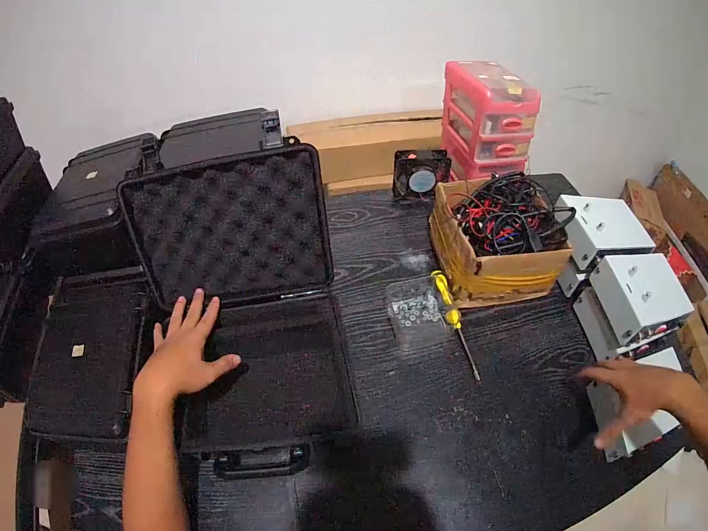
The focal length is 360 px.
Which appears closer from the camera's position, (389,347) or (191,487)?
(191,487)

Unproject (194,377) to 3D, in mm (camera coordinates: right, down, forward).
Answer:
(-194, 140, 399)

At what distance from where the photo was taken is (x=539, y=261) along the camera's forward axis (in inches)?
21.01

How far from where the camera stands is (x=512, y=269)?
537 mm

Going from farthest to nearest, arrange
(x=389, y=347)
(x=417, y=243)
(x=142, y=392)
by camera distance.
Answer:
(x=417, y=243) > (x=389, y=347) > (x=142, y=392)

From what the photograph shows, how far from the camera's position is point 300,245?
500 mm

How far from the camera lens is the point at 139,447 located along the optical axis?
0.32m

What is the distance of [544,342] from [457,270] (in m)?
0.21

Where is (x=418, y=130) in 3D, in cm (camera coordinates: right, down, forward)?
(20.9, -42.9, 109.0)

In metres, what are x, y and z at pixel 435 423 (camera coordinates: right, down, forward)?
(0.123, 0.236, 0.492)

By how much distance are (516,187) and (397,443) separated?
49.3 centimetres

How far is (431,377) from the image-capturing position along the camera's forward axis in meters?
0.54

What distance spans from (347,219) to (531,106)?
454mm

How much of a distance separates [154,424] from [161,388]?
0.04m

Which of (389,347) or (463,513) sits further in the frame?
(389,347)

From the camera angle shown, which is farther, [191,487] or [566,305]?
[566,305]

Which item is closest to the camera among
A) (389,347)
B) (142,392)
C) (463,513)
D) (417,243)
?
(142,392)

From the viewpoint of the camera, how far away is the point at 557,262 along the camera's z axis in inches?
21.50

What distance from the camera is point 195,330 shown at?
0.45 metres

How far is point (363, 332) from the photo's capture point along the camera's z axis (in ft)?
1.97

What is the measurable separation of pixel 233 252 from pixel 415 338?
32.1cm

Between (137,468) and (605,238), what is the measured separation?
78.4cm

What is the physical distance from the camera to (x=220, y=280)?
0.51m
